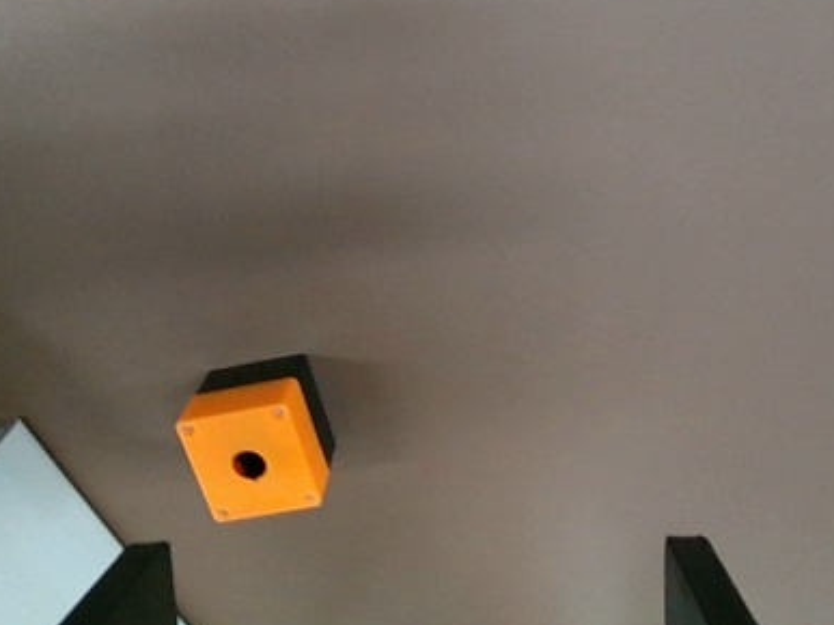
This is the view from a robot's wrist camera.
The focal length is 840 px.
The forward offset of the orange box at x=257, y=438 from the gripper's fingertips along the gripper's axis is 339 mm.
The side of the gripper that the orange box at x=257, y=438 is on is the left.
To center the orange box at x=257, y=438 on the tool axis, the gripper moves 119 mm left and 97 mm down.
